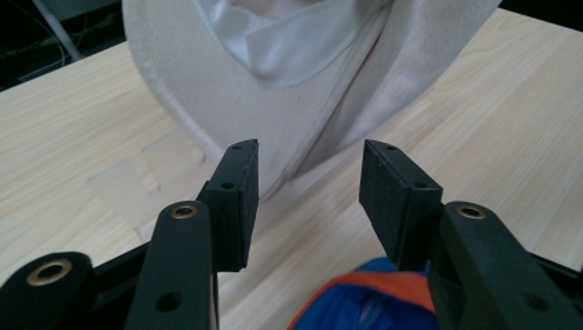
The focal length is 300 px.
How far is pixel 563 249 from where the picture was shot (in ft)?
0.67

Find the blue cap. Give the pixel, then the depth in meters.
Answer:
(371,303), 0.173 meters

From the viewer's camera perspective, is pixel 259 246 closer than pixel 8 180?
Yes

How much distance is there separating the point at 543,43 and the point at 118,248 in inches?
19.78

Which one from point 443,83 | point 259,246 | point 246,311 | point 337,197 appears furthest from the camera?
point 443,83

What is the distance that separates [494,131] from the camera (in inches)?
10.82

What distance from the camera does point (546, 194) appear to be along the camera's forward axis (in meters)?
0.23

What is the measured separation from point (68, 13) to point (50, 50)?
18.3 centimetres

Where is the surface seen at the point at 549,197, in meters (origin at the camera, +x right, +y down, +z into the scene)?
(0.201, 0.025, 0.231)

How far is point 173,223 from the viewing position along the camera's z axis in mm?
69

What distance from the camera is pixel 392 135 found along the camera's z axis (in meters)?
0.28

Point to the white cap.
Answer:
[227, 90]

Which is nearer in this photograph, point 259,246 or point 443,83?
point 259,246

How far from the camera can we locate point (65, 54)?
1.25 metres

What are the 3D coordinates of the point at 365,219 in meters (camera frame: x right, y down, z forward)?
(0.055, 0.041, 0.226)

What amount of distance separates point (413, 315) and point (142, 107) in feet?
1.02

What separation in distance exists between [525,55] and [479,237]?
0.39m

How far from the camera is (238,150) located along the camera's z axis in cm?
10.4

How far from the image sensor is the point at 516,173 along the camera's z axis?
0.804 feet
